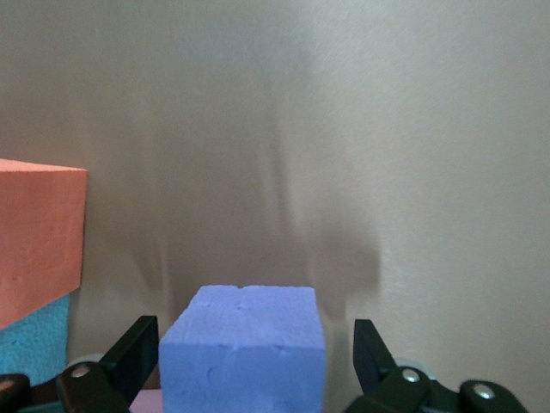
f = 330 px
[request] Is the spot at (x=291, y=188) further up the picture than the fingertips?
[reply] yes
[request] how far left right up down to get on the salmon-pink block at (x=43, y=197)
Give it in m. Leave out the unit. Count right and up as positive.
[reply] [-0.088, 0.070]
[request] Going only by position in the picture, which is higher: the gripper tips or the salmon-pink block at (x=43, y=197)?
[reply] the salmon-pink block at (x=43, y=197)
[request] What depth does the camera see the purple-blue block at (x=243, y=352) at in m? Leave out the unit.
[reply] 0.107
